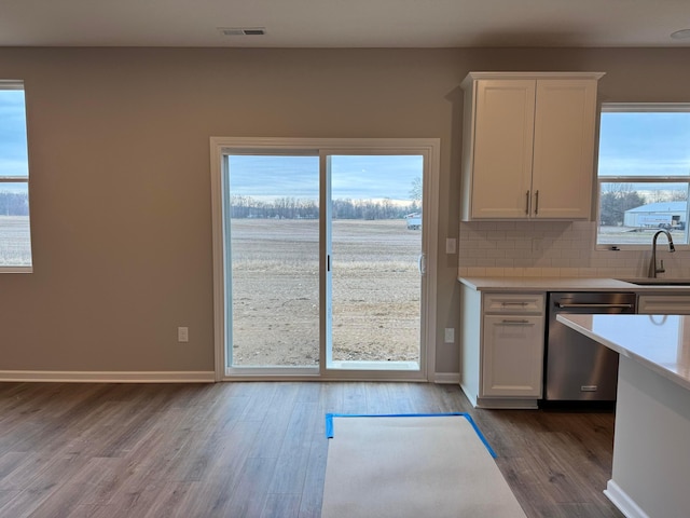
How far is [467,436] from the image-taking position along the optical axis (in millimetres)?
2699

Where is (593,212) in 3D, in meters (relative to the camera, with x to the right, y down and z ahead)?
(1.98, -0.37, 3.53)

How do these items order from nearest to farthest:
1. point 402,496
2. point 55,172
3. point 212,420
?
point 402,496 < point 212,420 < point 55,172

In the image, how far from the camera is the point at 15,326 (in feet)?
11.9

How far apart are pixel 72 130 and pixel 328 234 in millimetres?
2163

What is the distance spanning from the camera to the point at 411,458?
2.44 meters

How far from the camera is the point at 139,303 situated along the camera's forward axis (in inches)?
142

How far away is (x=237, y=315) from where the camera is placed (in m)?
3.72

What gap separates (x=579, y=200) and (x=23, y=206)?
4.33 metres

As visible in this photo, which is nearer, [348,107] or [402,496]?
[402,496]

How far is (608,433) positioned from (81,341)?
13.0 ft

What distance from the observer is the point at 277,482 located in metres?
2.25

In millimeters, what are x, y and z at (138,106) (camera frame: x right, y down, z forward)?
(-1614, -1192, 3453)

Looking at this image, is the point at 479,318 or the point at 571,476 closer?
the point at 571,476

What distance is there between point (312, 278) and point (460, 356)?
4.49 ft

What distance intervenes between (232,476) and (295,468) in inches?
13.1

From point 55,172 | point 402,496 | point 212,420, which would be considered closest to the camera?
point 402,496

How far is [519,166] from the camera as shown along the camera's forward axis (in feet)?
10.3

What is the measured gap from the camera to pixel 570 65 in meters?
3.40

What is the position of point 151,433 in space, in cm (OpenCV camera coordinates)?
(-121, 109, 277)

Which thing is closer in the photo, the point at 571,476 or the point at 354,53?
the point at 571,476

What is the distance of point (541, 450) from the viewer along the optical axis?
258 cm

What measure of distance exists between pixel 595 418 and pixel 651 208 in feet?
5.85
